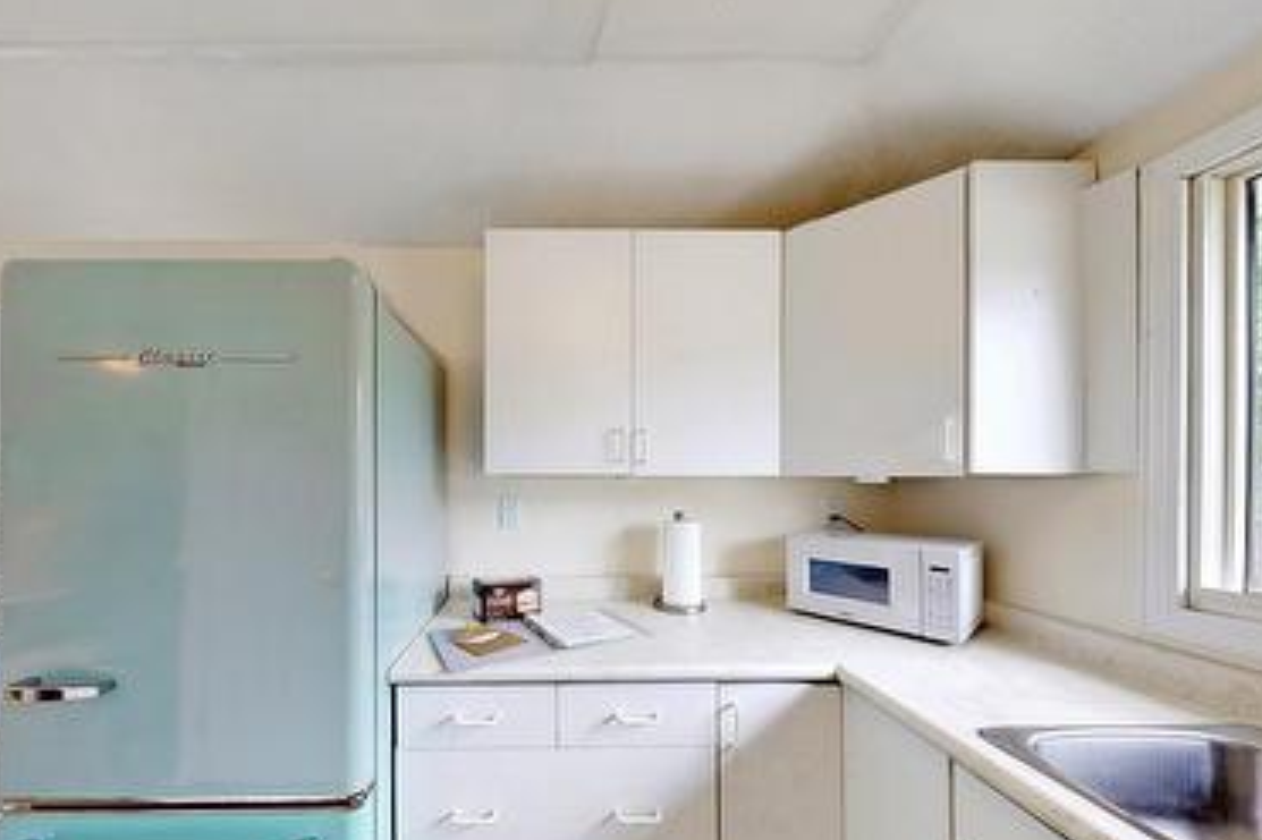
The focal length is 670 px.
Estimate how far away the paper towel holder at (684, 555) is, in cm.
206.2
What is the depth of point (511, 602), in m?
1.99
